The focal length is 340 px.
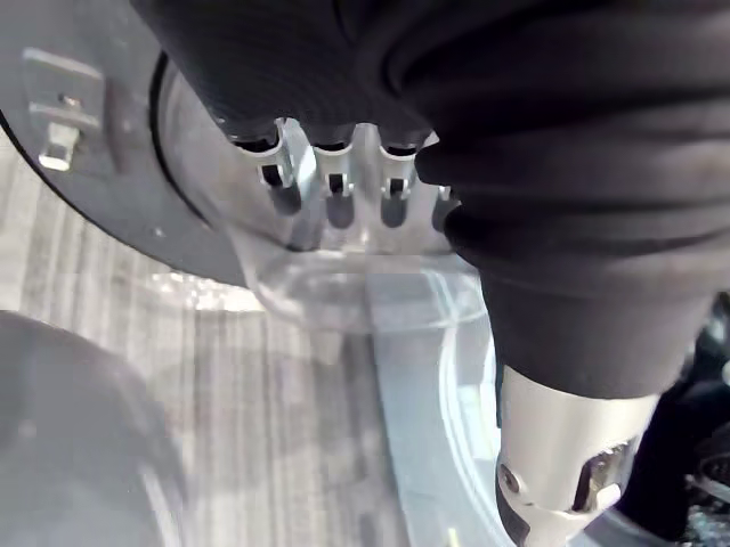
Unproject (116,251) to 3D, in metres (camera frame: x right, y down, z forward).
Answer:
(-0.407, -0.052, 0.548)

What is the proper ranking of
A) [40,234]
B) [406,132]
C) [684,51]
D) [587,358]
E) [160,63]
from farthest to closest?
[40,234] → [160,63] → [406,132] → [587,358] → [684,51]

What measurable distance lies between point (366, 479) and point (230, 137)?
65.7cm

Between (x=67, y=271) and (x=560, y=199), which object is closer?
(x=560, y=199)

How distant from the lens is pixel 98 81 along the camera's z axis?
5.95 inches

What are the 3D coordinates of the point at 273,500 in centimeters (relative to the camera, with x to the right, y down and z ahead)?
(-16.0, 34.3, 54.8)

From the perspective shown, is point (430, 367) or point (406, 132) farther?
point (430, 367)

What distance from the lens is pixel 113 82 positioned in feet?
0.501

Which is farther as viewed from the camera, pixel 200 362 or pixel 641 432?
pixel 200 362

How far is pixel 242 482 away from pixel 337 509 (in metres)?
0.170

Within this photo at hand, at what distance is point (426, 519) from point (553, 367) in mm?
635

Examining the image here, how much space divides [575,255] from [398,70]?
0.146ft

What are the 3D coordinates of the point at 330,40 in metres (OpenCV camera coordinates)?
(-0.008, -0.045, 0.064)

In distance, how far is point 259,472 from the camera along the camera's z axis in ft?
1.809

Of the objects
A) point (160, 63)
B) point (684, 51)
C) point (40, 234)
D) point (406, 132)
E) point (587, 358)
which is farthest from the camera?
point (40, 234)

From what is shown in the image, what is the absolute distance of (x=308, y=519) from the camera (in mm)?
564

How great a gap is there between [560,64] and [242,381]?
0.621 metres

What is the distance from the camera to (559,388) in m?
0.069

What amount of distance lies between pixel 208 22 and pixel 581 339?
88 millimetres

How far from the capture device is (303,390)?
2.053 feet

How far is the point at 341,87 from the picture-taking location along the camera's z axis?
0.077 meters

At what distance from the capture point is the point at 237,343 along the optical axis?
59.7cm

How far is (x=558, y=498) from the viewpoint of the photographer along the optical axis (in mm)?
86
